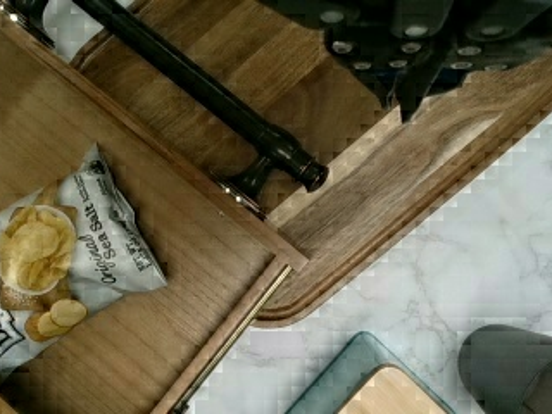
Prompt: Estimate depth: the surface at (254, 28). Tell me briefly.
Response: The camera is 47.3 cm from the surface at (254, 28).

Prompt: distance camera the open drawer near (178, 250)
Tell me briefly.
Response: The open drawer near (178, 250) sits about 46.3 cm away.

Prompt: What distance is the surface at (492, 197) from the camera at? Tell me briefly.
Response: 48.0 cm, roughly.

